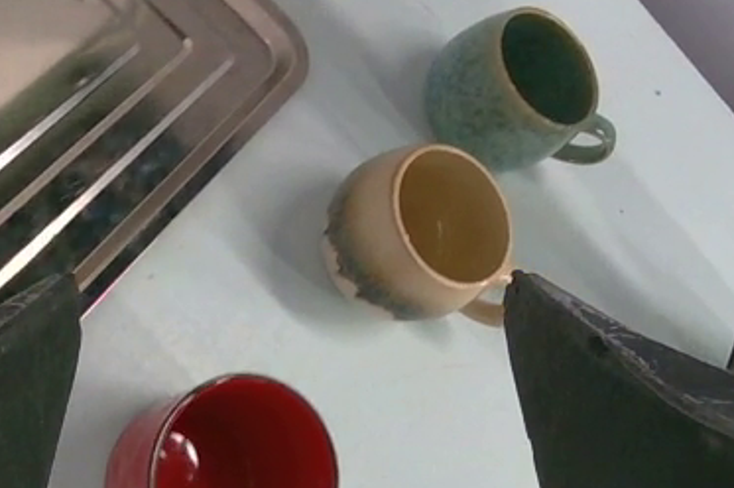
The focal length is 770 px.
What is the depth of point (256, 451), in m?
0.39
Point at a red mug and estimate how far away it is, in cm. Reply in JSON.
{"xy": [223, 475], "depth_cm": 40.0}
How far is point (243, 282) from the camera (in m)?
0.45
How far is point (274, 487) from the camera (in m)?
0.38
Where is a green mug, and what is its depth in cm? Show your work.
Position in the image: (538, 75)
Edge pixels: (433, 127), (593, 72)
Size in pixels = sqrt((593 - 433)**2 + (127 - 72)**2) = 169 px
Actual size ~ 11.8 cm
Distance from the camera = focal length * actual size / size in pixels = 770 * 11.8 / 169 = 53.8 cm
